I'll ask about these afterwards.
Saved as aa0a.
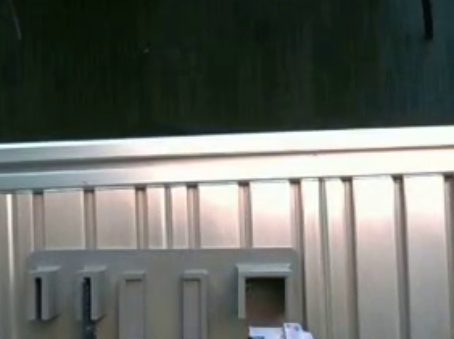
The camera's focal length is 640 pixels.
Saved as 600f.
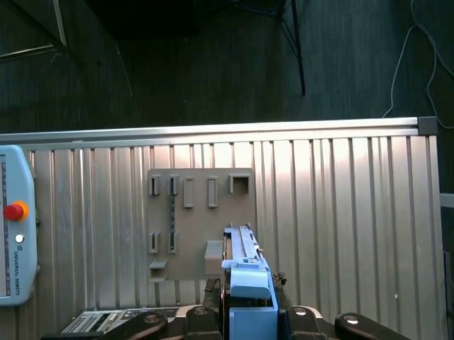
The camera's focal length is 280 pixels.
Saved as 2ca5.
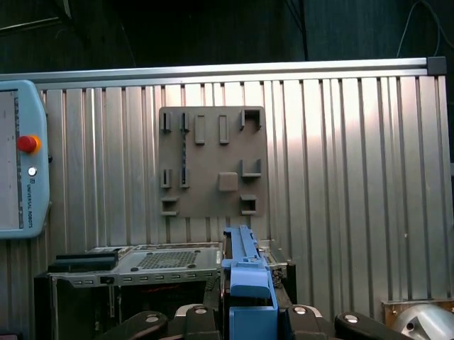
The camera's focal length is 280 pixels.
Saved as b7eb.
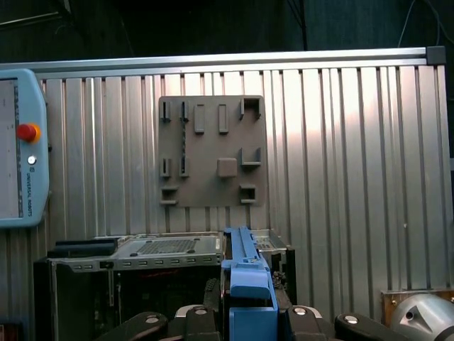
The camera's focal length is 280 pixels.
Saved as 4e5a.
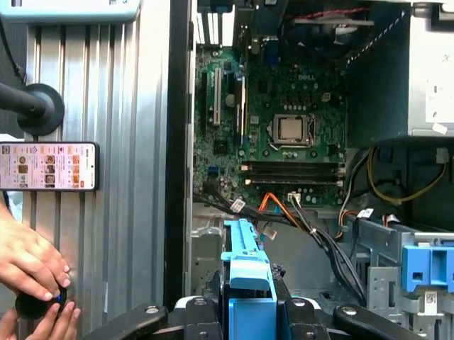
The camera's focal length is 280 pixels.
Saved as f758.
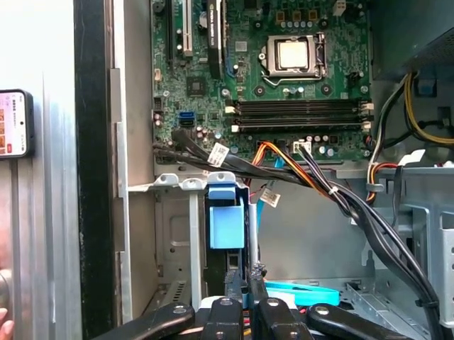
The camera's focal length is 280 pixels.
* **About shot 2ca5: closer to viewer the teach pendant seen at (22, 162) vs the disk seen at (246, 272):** the disk
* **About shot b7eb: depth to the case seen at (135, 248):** 43 centimetres
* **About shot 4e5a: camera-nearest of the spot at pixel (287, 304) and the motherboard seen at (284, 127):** the spot at pixel (287, 304)
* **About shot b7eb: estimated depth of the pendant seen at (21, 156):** 51 centimetres
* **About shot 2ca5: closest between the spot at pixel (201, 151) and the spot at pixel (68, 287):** the spot at pixel (68, 287)
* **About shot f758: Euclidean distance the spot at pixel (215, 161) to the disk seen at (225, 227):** 9 centimetres
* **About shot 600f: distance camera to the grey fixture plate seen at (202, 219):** 54 centimetres
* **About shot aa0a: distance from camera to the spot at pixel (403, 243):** 48 centimetres
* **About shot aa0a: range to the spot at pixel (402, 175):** 49 centimetres
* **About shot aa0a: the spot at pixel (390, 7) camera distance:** 131 centimetres
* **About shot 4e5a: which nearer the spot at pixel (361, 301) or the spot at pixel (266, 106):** the spot at pixel (361, 301)
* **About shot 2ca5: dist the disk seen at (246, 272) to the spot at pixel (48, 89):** 60 centimetres
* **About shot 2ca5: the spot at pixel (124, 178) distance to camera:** 55 centimetres
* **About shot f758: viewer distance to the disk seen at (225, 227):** 17 centimetres
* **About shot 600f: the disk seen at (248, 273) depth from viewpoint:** 13 centimetres
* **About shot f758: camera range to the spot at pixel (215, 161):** 25 centimetres
